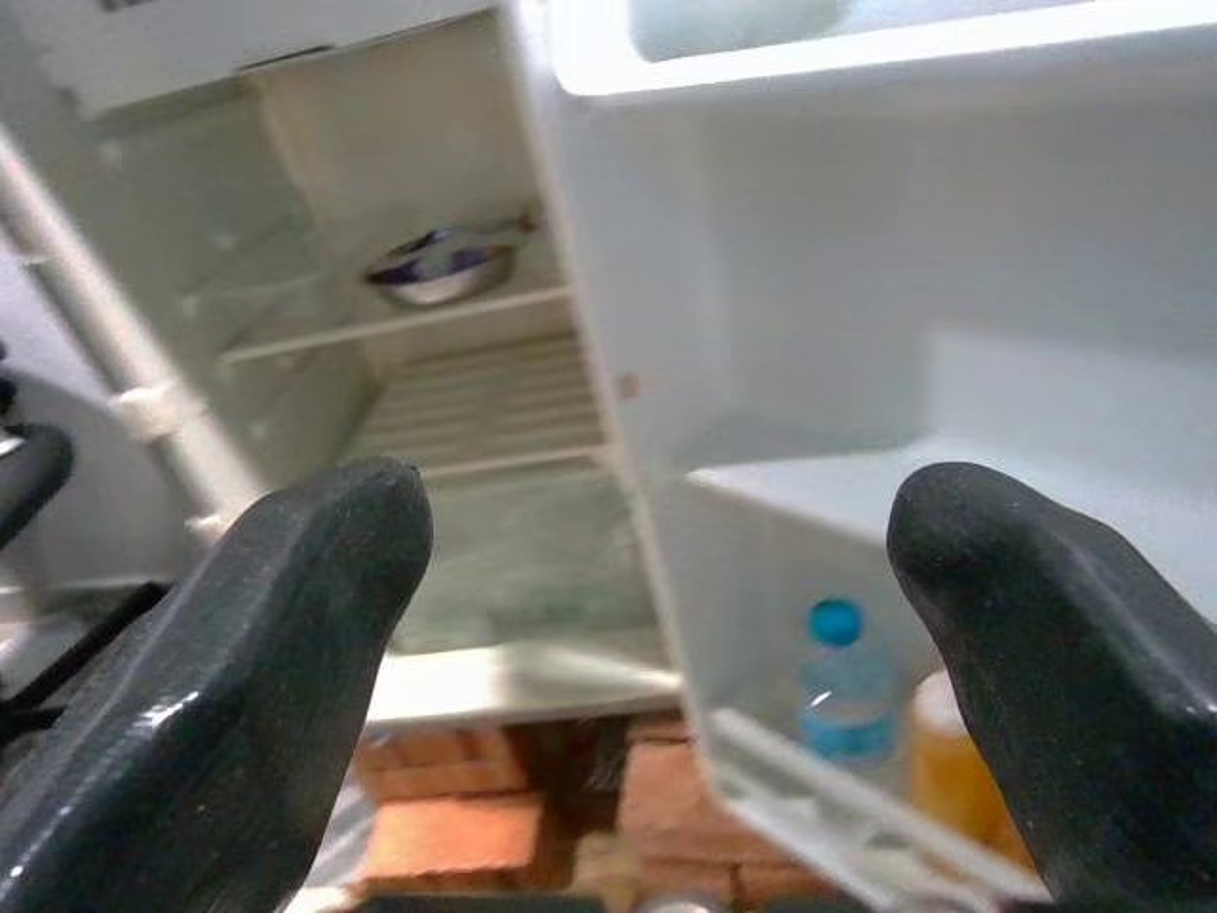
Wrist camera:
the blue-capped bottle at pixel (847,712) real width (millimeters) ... 57
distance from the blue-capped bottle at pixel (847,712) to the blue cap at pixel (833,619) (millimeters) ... 71
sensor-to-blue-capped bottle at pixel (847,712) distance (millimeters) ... 496
